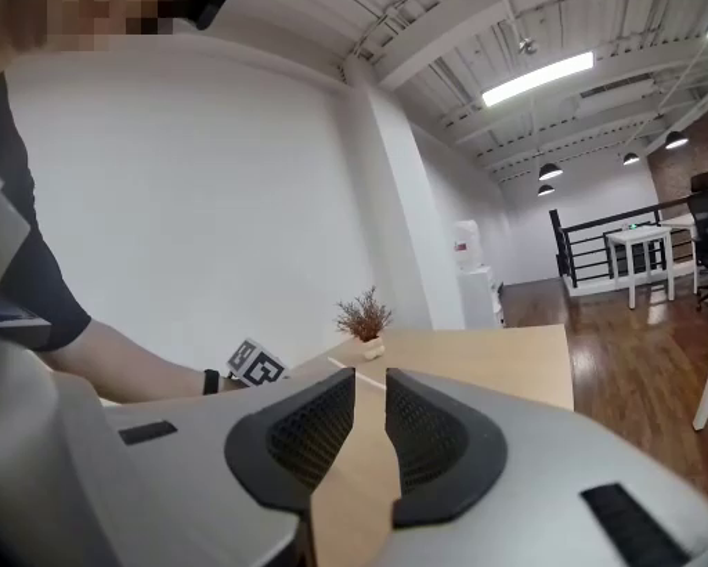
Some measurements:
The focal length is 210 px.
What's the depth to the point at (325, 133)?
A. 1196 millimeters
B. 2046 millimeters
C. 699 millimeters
A
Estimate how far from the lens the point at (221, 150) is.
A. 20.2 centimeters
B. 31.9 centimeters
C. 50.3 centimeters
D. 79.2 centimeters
D
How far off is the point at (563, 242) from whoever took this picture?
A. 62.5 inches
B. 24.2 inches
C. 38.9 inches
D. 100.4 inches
D
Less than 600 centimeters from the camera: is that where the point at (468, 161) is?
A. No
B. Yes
B
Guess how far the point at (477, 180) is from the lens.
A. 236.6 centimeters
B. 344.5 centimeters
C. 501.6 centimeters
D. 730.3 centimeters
B
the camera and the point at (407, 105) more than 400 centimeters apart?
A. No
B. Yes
A
